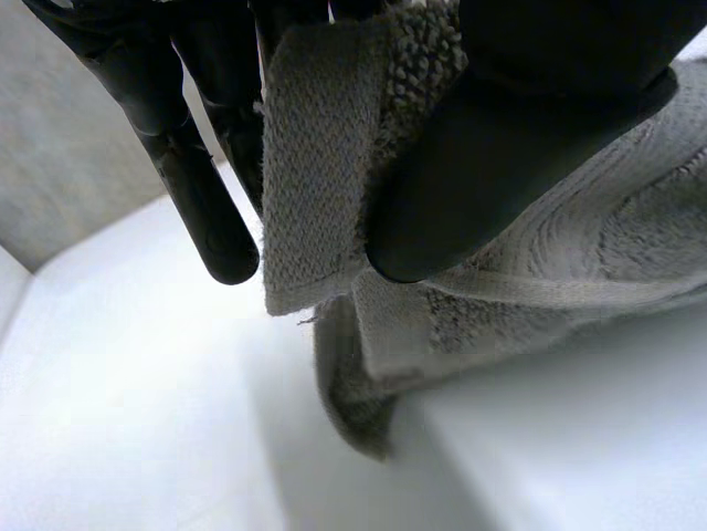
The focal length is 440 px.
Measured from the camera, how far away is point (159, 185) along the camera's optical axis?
65.1cm

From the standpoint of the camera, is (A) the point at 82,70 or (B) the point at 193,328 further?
(A) the point at 82,70

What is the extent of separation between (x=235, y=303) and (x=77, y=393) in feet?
0.495

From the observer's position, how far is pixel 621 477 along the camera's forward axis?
194mm

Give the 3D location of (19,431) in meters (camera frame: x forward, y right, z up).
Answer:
(0.353, -0.275, -0.134)

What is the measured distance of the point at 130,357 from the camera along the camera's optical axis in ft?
1.232

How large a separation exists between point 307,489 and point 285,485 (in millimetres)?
14

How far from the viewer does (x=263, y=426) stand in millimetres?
275

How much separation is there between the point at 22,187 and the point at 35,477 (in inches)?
17.63

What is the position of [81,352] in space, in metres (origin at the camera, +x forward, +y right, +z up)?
(0.412, -0.262, -0.080)

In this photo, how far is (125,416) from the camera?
322 mm

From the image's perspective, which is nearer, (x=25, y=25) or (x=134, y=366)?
(x=134, y=366)

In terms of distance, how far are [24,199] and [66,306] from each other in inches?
8.33

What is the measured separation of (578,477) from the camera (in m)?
0.199

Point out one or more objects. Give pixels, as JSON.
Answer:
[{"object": "towel", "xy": [320, 167]}]

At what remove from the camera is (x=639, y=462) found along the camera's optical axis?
0.196m

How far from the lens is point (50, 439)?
33.2 centimetres

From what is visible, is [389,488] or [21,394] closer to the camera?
[389,488]
